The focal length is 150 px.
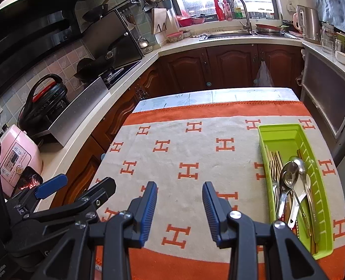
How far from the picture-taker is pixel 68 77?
2.862ft

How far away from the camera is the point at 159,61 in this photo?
1036 millimetres

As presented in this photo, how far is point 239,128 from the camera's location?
38.8 cm

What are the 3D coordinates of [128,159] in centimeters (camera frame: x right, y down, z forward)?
(-13.3, 5.6, 44.0)

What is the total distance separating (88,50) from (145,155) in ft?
3.828

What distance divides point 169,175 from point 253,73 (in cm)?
100.3

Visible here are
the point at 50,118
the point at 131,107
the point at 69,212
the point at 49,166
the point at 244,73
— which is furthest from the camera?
the point at 244,73

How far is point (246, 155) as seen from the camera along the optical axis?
323mm

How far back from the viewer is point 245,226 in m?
0.064

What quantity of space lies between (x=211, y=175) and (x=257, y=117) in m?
0.227

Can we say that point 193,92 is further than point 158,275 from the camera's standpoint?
Yes

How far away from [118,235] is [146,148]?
1.284 ft

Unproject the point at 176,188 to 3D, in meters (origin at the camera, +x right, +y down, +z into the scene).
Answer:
(0.009, 0.108, 0.323)

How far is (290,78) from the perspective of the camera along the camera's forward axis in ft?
2.712

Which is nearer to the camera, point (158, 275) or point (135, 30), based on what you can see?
point (158, 275)

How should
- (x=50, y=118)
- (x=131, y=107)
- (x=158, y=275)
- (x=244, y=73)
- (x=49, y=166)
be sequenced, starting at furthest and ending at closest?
(x=244, y=73) > (x=131, y=107) > (x=50, y=118) > (x=49, y=166) > (x=158, y=275)

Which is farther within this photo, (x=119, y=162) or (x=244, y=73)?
(x=244, y=73)

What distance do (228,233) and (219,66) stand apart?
1120 mm

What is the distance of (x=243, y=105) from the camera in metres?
0.443

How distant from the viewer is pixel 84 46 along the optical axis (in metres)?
0.945

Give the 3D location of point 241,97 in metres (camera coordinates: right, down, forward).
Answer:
(0.244, -0.154, 0.486)

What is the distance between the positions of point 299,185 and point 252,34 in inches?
46.03

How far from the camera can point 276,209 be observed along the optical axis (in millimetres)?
194
